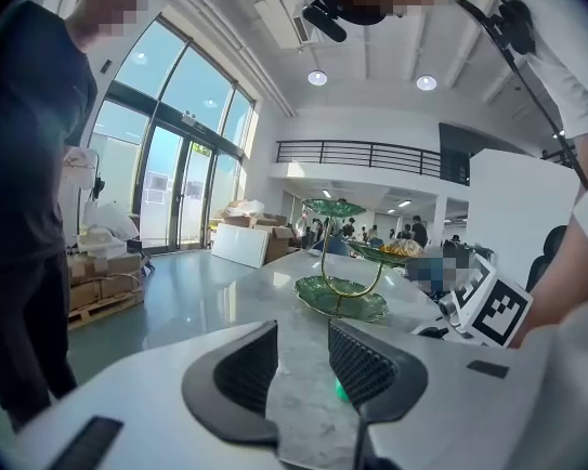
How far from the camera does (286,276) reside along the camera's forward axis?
1.922 ft

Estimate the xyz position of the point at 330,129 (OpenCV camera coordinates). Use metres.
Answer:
(1.047, -3.119, 4.303)

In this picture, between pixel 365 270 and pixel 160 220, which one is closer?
pixel 365 270

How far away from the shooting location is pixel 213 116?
115.47 inches

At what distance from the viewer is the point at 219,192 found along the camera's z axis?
3620mm

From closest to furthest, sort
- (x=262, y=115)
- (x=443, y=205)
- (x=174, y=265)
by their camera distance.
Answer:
1. (x=174, y=265)
2. (x=443, y=205)
3. (x=262, y=115)

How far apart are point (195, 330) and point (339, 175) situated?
457.2cm

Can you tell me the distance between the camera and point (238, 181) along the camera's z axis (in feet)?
13.269

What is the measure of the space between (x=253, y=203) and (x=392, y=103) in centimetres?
482.9

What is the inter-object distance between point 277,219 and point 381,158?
3260 mm

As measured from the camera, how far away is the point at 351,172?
13.454ft

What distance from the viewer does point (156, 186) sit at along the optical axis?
2250 mm

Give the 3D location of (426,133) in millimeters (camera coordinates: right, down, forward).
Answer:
(3621, -2894, 3379)

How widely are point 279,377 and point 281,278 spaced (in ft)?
1.272

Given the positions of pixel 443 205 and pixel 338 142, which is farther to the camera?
pixel 338 142

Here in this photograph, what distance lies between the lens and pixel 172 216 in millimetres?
2646

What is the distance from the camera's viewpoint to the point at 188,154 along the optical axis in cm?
267.9

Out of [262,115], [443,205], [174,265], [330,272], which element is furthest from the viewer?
[262,115]

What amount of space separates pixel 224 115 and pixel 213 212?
2250 mm

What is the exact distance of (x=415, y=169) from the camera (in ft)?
11.982

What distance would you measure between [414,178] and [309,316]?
4.733 metres

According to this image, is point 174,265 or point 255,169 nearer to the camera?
point 174,265

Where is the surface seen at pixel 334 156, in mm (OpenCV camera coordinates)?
(1126, -2263, 4379)
